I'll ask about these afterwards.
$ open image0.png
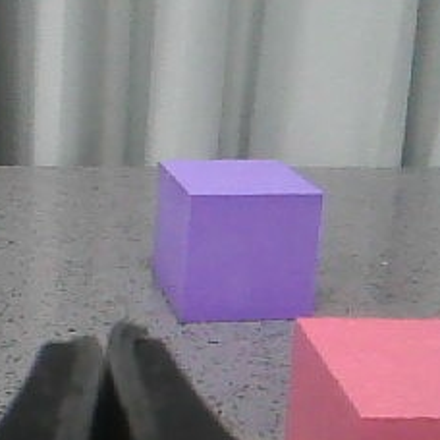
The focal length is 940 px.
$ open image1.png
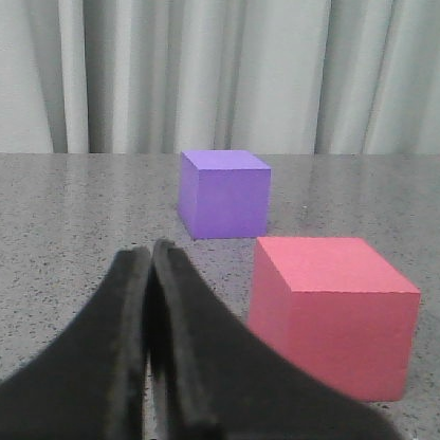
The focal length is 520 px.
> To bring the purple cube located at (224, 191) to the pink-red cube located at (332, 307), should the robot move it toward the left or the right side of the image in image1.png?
right
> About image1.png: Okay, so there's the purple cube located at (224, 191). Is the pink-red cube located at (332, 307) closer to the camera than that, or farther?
closer
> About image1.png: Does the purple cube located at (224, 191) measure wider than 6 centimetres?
yes
